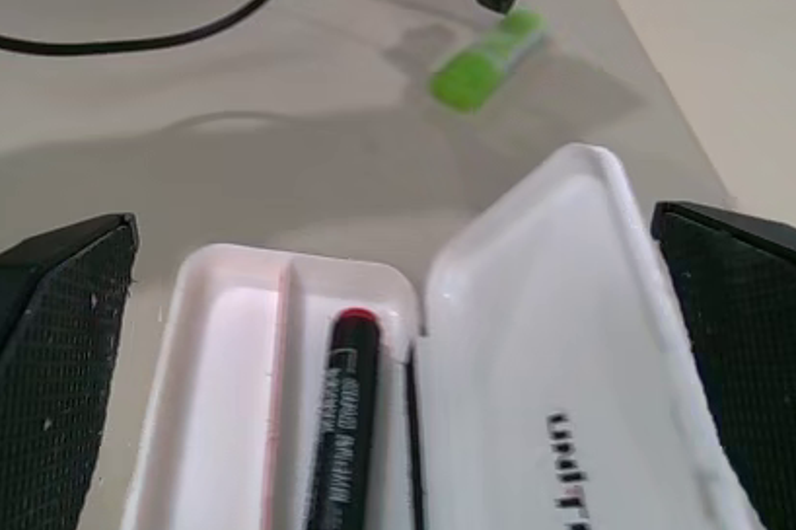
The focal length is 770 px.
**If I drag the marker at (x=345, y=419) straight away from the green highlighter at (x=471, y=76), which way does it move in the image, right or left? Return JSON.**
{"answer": "left"}

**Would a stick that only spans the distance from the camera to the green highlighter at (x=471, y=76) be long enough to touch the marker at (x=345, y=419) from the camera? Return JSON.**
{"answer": "yes"}

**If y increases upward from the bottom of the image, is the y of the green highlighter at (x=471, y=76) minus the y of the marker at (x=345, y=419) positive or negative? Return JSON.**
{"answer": "positive"}

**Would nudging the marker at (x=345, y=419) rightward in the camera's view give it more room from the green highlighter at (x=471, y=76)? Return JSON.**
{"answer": "no"}

